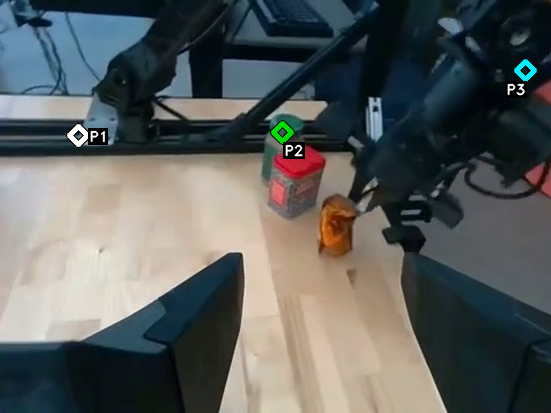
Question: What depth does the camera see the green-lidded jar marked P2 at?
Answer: 496 millimetres

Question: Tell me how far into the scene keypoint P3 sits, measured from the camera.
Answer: 303 millimetres

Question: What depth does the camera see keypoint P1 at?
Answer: 588 millimetres

